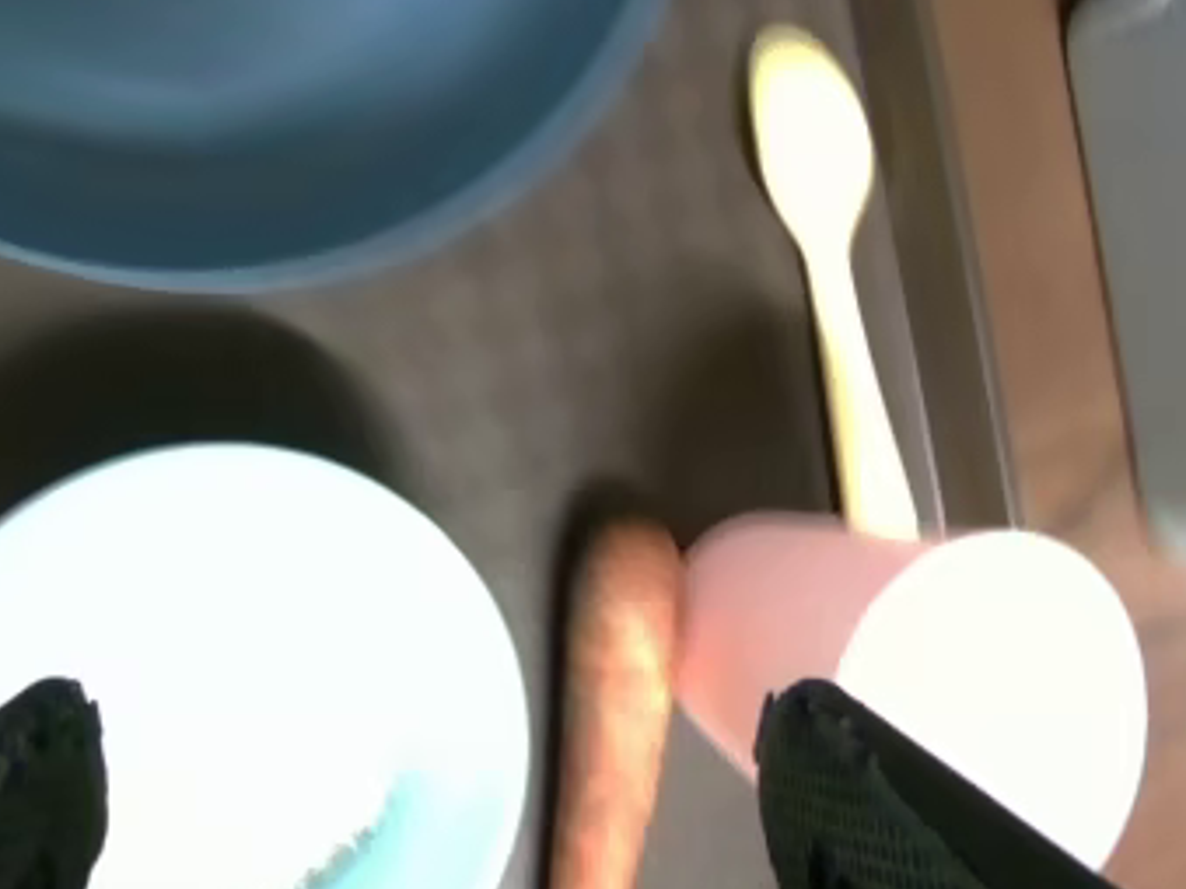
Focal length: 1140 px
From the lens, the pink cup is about 224 mm away.
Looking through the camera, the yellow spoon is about 290 mm away.
